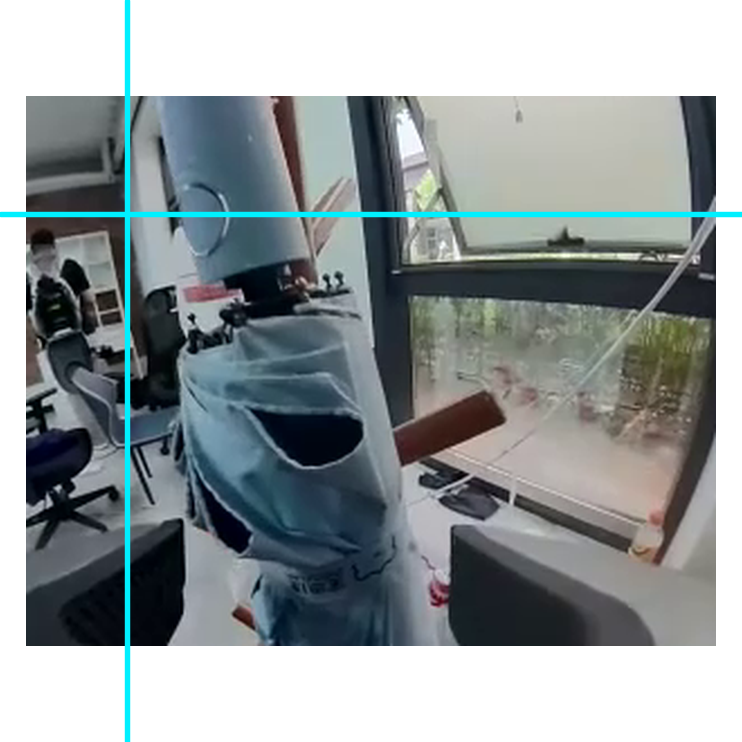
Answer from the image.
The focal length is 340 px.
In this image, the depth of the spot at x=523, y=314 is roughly 1.08 meters.
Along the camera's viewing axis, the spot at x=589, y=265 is 0.72 meters out.
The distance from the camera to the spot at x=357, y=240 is 1.33 meters.
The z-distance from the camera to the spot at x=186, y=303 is 1.09 meters.
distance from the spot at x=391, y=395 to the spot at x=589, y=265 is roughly 0.86 meters
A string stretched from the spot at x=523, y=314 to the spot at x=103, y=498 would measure 2.41 meters.
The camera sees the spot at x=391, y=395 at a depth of 1.39 meters.
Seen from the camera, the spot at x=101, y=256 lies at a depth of 3.09 meters.
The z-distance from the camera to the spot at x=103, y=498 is 1.63 meters.
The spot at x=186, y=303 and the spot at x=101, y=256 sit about 3.38 meters from each other.
